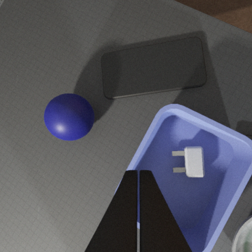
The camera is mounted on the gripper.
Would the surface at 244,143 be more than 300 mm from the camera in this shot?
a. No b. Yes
a
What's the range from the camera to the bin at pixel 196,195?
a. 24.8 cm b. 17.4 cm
a
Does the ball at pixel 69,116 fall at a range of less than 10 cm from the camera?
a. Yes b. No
b
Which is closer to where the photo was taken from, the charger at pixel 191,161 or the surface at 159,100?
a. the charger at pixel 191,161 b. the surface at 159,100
a
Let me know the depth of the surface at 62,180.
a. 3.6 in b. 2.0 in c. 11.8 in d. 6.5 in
c
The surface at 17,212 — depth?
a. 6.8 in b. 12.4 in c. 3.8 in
b
